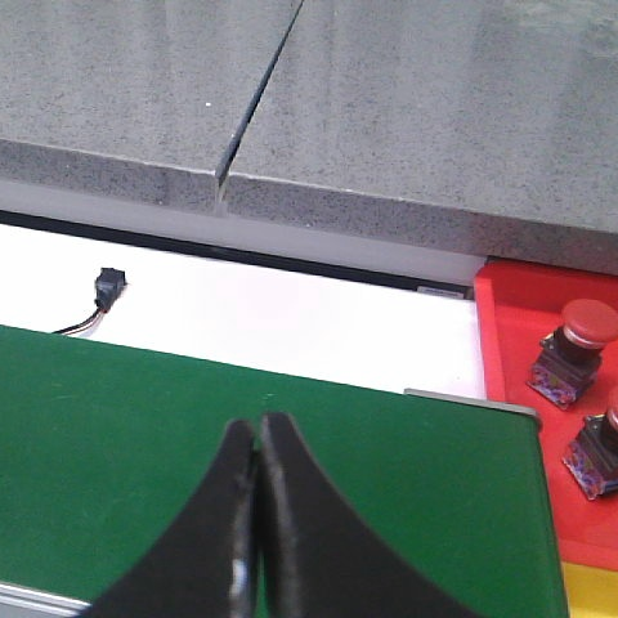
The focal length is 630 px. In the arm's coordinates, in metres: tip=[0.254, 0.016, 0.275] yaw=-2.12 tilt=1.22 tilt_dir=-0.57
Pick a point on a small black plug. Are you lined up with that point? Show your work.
Small black plug: pixel (110, 283)
Spot straight below the gripper: below the image
Error right in the image: about -0.110 m
Error up in the image: about 0.328 m
Image right, in the arm's axes = (cos(yaw), sin(yaw)) = (cos(-2.12), sin(-2.12)) = (-0.522, -0.853)
Image up, in the arm's axes = (-sin(yaw), cos(yaw)) = (0.853, -0.522)
Move = error right * image right + error up * image up = -0.110 * (-0.522, -0.853) + 0.328 * (0.853, -0.522) = (0.337, -0.077) m
Goal = tip + move = (0.254, 0.016) + (0.337, -0.077) = (0.591, -0.061) m
Length of the move = sqrt(0.337^2 + (-0.077)^2) = 0.346 m
Lined up (within 0.02 m)? 0.346 >= 0.02, so no
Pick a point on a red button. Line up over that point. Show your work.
Red button: pixel (594, 321)
Spot straight below the gripper: below the image
Error right in the image: about 0.224 m
Error up in the image: about 0.233 m
Image right, in the arm's axes = (cos(yaw), sin(yaw)) = (cos(-2.12), sin(-2.12)) = (-0.522, -0.853)
Image up, in the arm's axes = (-sin(yaw), cos(yaw)) = (0.853, -0.522)
Move = error right * image right + error up * image up = 0.224 * (-0.522, -0.853) + 0.233 * (0.853, -0.522) = (0.082, -0.313) m
Goal = tip + move = (0.254, 0.016) + (0.082, -0.313) = (0.336, -0.297) m
Length of the move = sqrt(0.082^2 + (-0.313)^2) = 0.324 m
Lined up to begin with (within 0.02 m)? 0.324 >= 0.02, so no
